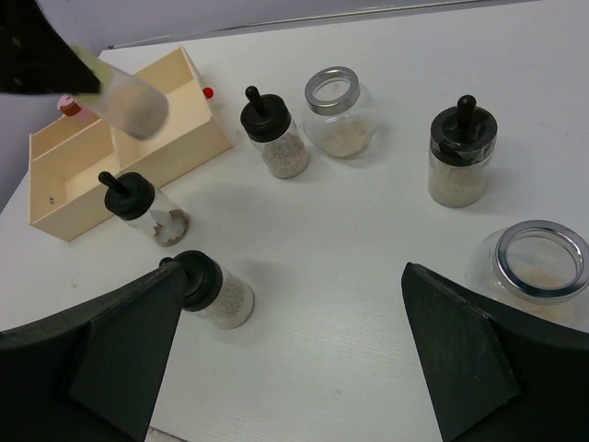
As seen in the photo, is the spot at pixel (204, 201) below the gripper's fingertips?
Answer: no
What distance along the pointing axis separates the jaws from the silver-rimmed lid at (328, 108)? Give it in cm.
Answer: 30.5 cm
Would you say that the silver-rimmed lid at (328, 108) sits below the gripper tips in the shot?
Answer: no
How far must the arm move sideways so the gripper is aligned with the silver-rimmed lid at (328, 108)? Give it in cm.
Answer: right: 4.2 cm
